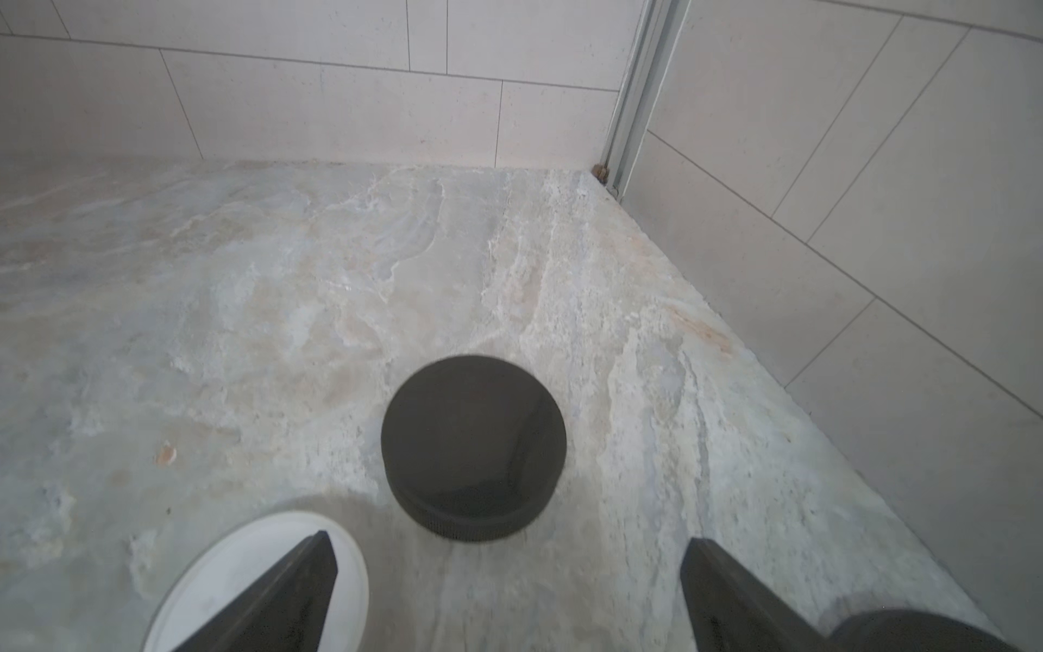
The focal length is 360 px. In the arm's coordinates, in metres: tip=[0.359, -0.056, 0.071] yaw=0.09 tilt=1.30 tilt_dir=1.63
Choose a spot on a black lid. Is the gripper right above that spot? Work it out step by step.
Black lid: at (472, 433)
Spot straight below the gripper: (491, 620)
Error right in the image ≈ -0.012 m
Error up in the image ≈ 0.064 m
Image right, in the arm's axes = (cos(yaw), sin(yaw)) = (cos(0.09), sin(0.09)) = (0.996, 0.090)
Image up, in the arm's axes = (-sin(yaw), cos(yaw)) = (-0.090, 0.996)
Move = error right · image right + error up · image up = -0.012 · (0.996, 0.090) + 0.064 · (-0.090, 0.996) = (-0.018, 0.063) m
New position = tip + move = (0.359, -0.056) + (-0.018, 0.063) = (0.341, 0.007) m
Length of the move = √((-0.018)² + 0.063²) = 0.066 m
Lined up (within 0.02 m)? 0.066 ≥ 0.02, so no
